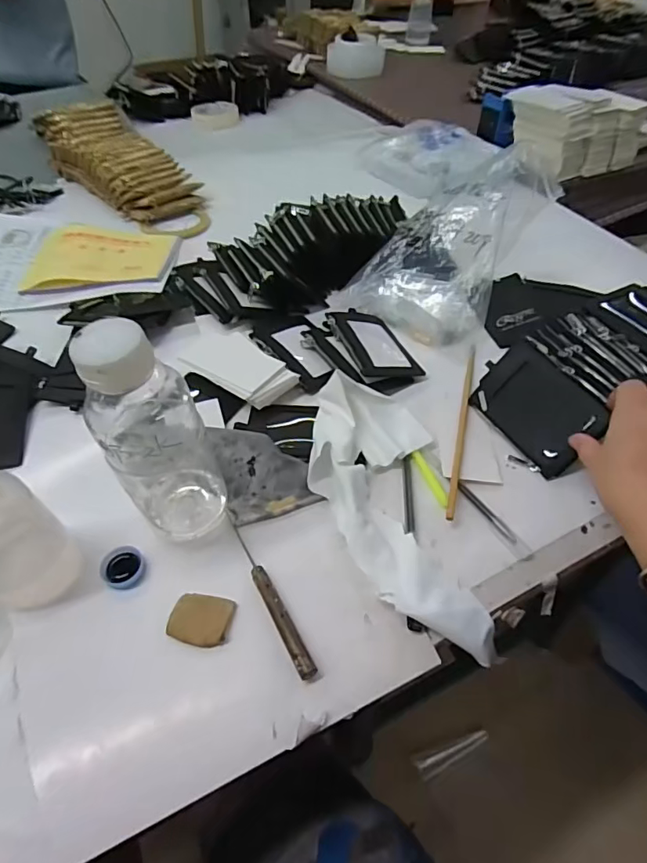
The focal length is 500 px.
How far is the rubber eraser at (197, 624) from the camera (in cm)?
34.7
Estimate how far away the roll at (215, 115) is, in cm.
107.9
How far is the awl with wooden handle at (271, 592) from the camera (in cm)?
35.8
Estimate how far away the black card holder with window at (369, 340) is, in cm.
52.8
